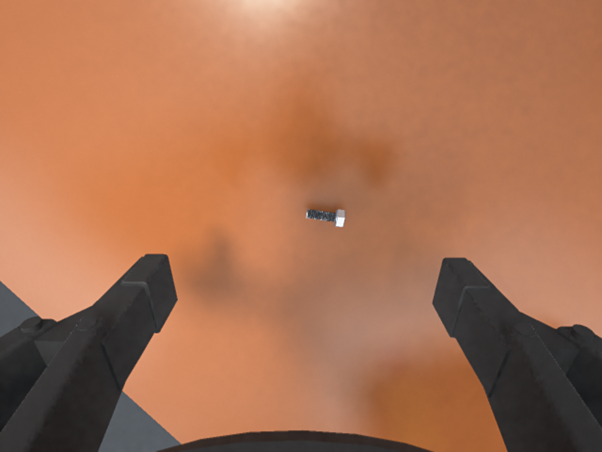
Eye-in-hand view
Which one is closer to the lens, the point at (461, 125) or the point at (62, 228), in this image? Answer in a sentence. Answer: Pretty sure it's the point at (461, 125).
How much extra distance from the camera does the bolt at pixel (327, 216) have compared with the point at (235, 65)? Answer in a sentence. Answer: That's about 1.1 inches.
How far is the point at (453, 42) from me, looking through this camera? Answer in a sentence. Answer: I'd estimate 5.6 inches.
which of the point at (353, 334) and the point at (164, 31) does the camera see from farther away
Answer in a sentence. Answer: The point at (353, 334) sits farther back.
How far from the point at (62, 228) is the point at (2, 19)? Tell me briefly. Answer: About 4.2 inches.
